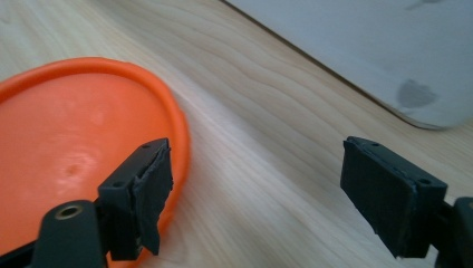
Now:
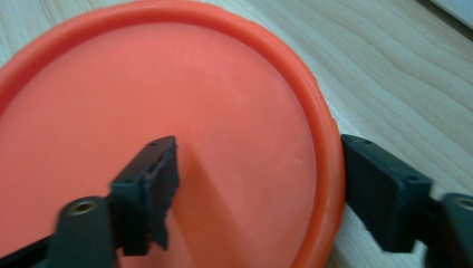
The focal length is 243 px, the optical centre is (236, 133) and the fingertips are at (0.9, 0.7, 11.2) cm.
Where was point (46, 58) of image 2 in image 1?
out of view
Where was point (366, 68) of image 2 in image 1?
[226, 80]
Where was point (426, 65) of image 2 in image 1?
[268, 72]
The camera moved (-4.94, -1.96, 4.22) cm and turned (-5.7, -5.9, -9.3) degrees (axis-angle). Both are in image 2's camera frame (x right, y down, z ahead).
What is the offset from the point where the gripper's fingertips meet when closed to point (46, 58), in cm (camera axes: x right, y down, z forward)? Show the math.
Match in image 1: out of view, so can't triangulate
Depth ~ 11.6 cm
Right of the camera = (x - centre x) * depth / focal length = (46 - 236) * 11.6 / 243 = -9.1 cm
Down from the camera = (y - centre y) * depth / focal length = (58 - 133) * 11.6 / 243 = -3.6 cm
From the fingertips = (right, down, depth) - fingertips = (-9.1, -3.6, 11.6) - (0.9, 0.7, 11.2) = (-10.0, -4.3, 0.4) cm
Between the fingers? no
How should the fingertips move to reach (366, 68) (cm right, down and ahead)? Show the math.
Match in image 1: (226, 80)
Lens distortion: small
Corrected for the turn = (226, 80) rotated by (5.7, 5.9, 9.3) degrees = (262, 55)
Parallax in x = 262 - 366 = -104 px
Pixels from centre = 262 - 236 = 26 px
Depth = (focal length * move right - pixels from centre * move ahead) / parallax = (243 * (-4.94) - 26 * 4.22) / (-104) = (-1200.42 - 109.72) / (-104) = -1310.14 / (-104) = 12.6 cm
Right of the camera = (x - centre x) * depth / focal length = (366 - 236) * 12.6 / 243 = 6.7 cm
Down from the camera = (y - centre y) * depth / focal length = (68 - 133) * 12.6 / 243 = -3.4 cm
From the fingertips = (right, down, depth) - fingertips = (6.7, -3.4, 12.6) - (0.9, 0.7, 11.2) = (5.8, -4.1, 1.4) cm
Between the fingers? no
